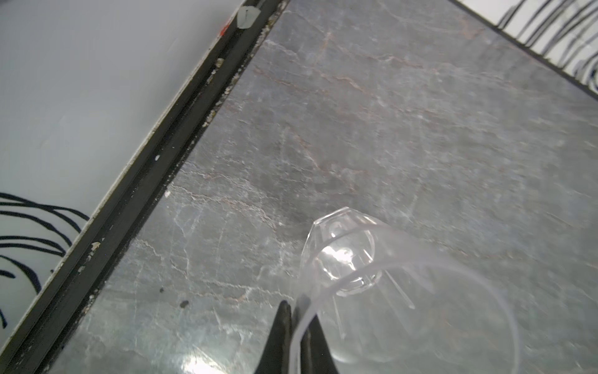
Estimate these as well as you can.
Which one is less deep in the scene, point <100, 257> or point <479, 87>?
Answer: point <100, 257>
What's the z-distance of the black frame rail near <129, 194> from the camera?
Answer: It's roughly 21.2 cm from the lens.
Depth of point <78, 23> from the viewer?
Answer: It's roughly 13.2 cm from the lens.
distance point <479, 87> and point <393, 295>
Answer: 22.7 cm
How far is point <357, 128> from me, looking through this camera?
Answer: 20.6 cm, roughly.
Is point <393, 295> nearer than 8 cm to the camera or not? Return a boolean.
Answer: False
